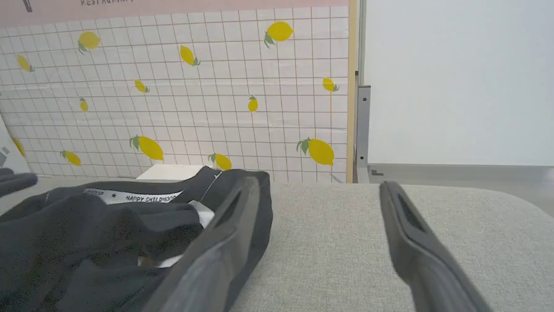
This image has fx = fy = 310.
Depth of pixel (522, 257) from the viewer?
Answer: Roughly 11.6 inches.
Say the depth of pixel (421, 133).
Answer: Its depth is about 38.6 inches.
Which one's further back, pixel (190, 15) or pixel (311, 310)?
Answer: Farther: pixel (190, 15)
Is pixel (301, 123) less than 60 inches from the camera?
Answer: yes
How far does pixel (44, 67) lie from the point of view of this shot?
Answer: Close to 40.0 inches.
Q: distance between pixel (462, 137) and pixel (44, 67)?
Answer: ~53.4 inches
What is the depth value of pixel (462, 137)?
Answer: Maybe 37.6 inches.
